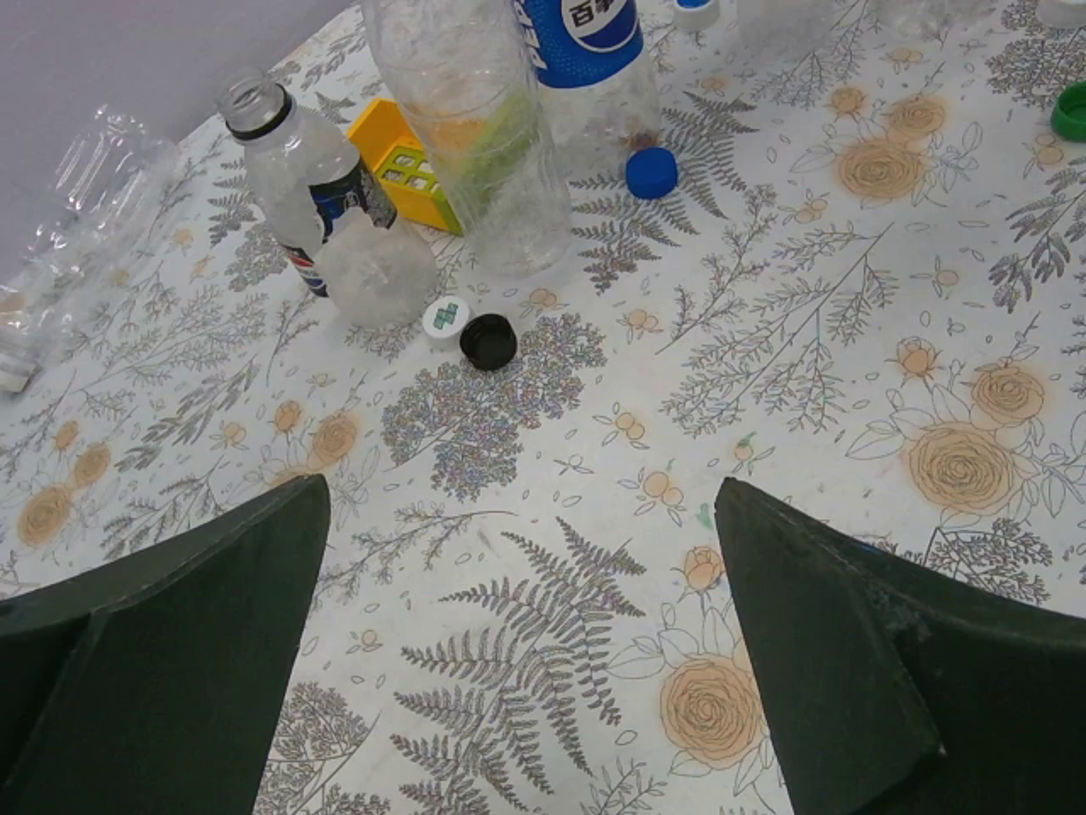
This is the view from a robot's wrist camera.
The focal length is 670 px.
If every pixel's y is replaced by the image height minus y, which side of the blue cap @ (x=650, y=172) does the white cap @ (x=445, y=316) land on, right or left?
Left.
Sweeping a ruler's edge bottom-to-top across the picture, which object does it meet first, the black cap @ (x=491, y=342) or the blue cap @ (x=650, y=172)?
The black cap.
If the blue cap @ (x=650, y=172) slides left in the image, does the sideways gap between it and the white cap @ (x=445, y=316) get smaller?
Yes.
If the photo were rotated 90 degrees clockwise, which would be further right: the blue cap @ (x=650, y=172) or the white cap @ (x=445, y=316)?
The blue cap.
